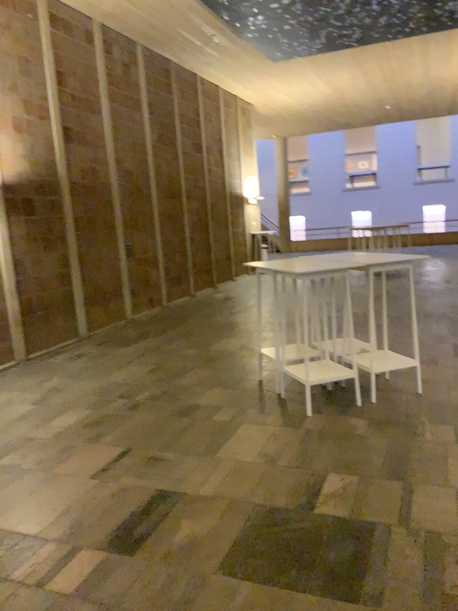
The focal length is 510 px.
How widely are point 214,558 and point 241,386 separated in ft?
7.98

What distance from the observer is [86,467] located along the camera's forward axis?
3.44 meters

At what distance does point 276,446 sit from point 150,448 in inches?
35.9

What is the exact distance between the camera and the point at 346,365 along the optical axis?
456cm

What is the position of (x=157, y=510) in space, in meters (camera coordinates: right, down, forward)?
(-0.40, 1.20, 2.86)

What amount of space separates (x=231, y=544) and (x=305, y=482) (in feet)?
2.32

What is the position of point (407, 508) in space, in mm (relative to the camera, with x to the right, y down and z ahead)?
(960, 1118, 2703)

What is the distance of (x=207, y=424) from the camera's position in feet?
13.2

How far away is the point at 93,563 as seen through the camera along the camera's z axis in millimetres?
2455

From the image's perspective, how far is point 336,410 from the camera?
414 centimetres

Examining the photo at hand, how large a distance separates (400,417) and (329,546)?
170 centimetres

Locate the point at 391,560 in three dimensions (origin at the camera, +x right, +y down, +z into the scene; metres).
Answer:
(0.75, 1.20, 2.32)

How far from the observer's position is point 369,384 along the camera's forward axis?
4.56 meters

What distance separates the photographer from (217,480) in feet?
10.4

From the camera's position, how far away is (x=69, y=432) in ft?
13.4

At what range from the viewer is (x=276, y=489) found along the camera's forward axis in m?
2.99
